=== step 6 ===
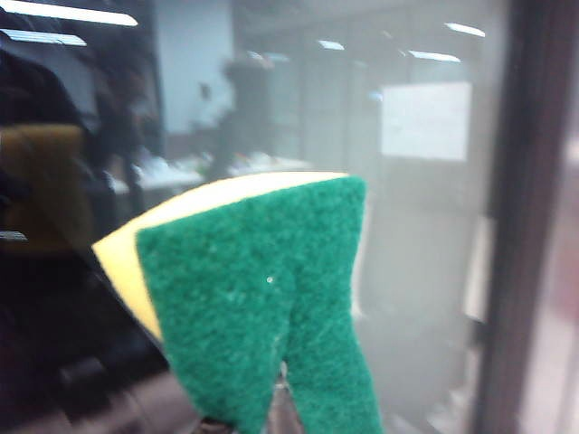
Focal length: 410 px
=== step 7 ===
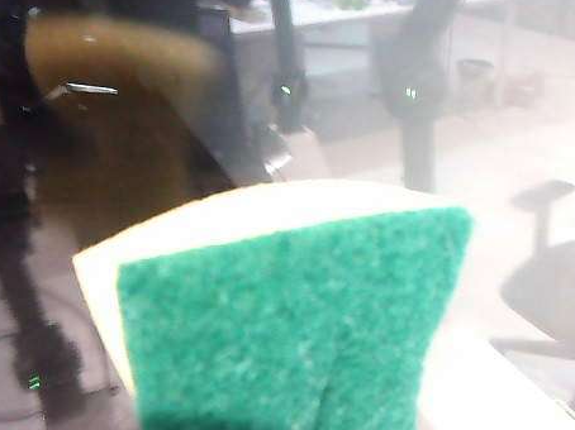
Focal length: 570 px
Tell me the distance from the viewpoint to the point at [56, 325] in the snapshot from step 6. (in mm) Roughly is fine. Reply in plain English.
The distance from the camera to the point at [56, 325] in the snapshot from step 6 is 1125 mm.
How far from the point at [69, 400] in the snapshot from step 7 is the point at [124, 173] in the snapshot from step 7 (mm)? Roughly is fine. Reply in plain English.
The distance of the point at [124, 173] in the snapshot from step 7 from the point at [69, 400] in the snapshot from step 7 is about 626 mm.
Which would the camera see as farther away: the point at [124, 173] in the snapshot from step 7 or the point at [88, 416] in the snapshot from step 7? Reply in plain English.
Of the point at [124, 173] in the snapshot from step 7 and the point at [88, 416] in the snapshot from step 7, the one farther from the camera is the point at [124, 173] in the snapshot from step 7.
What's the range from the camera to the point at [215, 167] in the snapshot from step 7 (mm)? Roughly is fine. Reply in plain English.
The point at [215, 167] in the snapshot from step 7 is at a depth of 1330 mm.
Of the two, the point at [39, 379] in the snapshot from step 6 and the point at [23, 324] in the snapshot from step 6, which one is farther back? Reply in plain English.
Of the point at [39, 379] in the snapshot from step 6 and the point at [23, 324] in the snapshot from step 6, the one farther from the camera is the point at [23, 324] in the snapshot from step 6.
